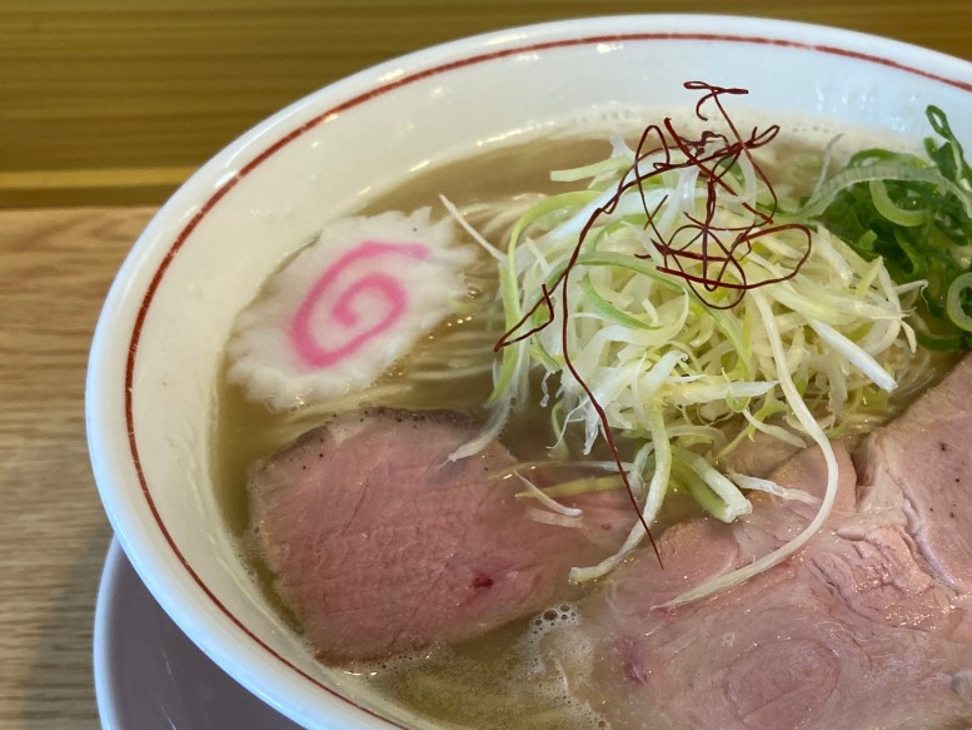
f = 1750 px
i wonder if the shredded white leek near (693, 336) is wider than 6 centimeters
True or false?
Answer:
true
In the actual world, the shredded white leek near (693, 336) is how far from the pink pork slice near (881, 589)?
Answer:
Approximately 2.5 inches.
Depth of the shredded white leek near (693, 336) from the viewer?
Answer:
Looks like 14.0 inches.
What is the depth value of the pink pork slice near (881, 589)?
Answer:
I'd say 13.3 inches.
